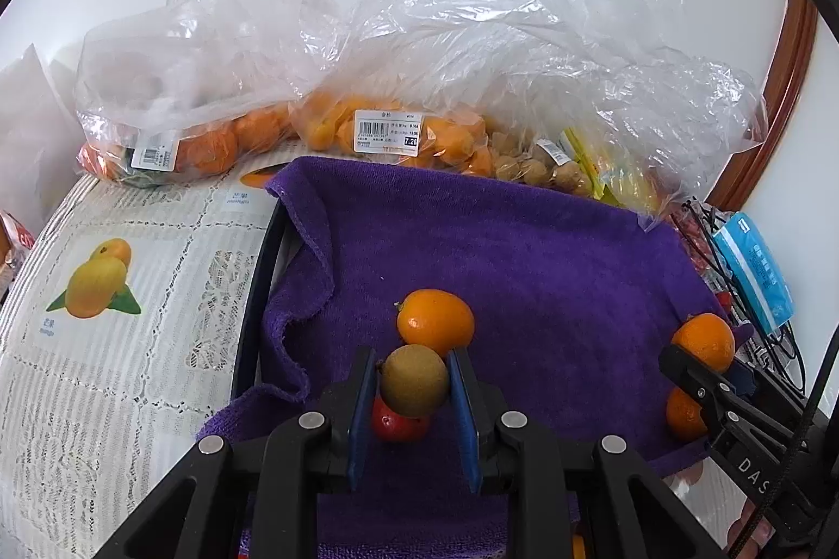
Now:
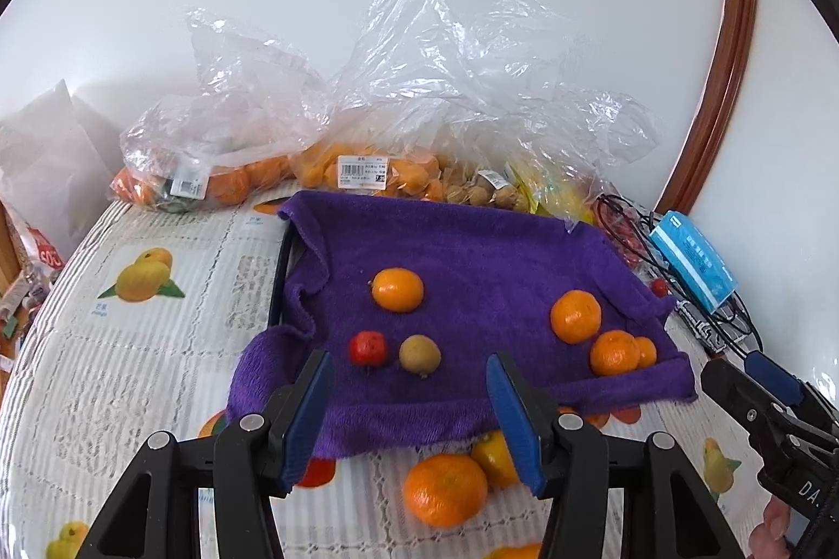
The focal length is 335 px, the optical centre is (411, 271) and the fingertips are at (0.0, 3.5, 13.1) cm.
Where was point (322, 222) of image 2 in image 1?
[329, 201]
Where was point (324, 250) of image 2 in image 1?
[328, 247]
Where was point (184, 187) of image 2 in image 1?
[147, 157]
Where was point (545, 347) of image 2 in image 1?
[617, 393]
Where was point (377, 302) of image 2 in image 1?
[404, 337]
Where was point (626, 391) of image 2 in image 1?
[701, 456]
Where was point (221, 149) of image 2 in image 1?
[191, 103]
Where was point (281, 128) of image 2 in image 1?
[271, 69]
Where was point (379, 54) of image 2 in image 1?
out of view
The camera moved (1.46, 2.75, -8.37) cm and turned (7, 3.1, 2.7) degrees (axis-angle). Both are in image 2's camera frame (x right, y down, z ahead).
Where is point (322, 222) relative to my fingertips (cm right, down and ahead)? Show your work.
Match in image 1: (329, 201)
Lens distortion: small
With the camera's turn undone = (329, 201) rotated by (-7, -3.1, -2.7) degrees = (309, 246)
Disparity in y = 246 - 222 = 24 px
Pixels from centre = 246 - 271 = -25 px
Depth = (focal length * move down - pixels from centre * move ahead) / disparity = (335 * 2.75 - (-25) * (-8.37)) / 24 = (921.25 - 209.25) / 24 = 712 / 24 = 29.7 cm
Right of the camera ≈ -8.1 cm
Down from the camera ≈ -4.5 cm
Offset = (right, down, depth) - fingertips = (-8.1, -4.5, 29.7) - (0.0, 3.5, 13.1) = (-8.1, -8.0, 16.6) cm
Between the fingers? no
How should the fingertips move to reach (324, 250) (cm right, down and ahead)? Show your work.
Match in image 1: (328, 247)
Lens distortion: small
With the camera's turn undone = (328, 247) rotated by (-7, -3.1, -2.7) degrees = (308, 292)
Disparity in y = 292 - 250 = 42 px
Pixels from centre = 292 - 271 = 21 px
Depth = (focal length * move down - pixels from centre * move ahead) / disparity = (335 * 2.75 - 21 * (-8.37)) / 42 = (921.25 - (-175.77)) / 42 = 1097.02 / 42 = 26.1 cm
Right of the camera ≈ -7.0 cm
Down from the camera ≈ -1.7 cm
Offset = (right, down, depth) - fingertips = (-7.0, -1.7, 26.1) - (0.0, 3.5, 13.1) = (-7.0, -5.2, 13.0) cm
Between the fingers? no
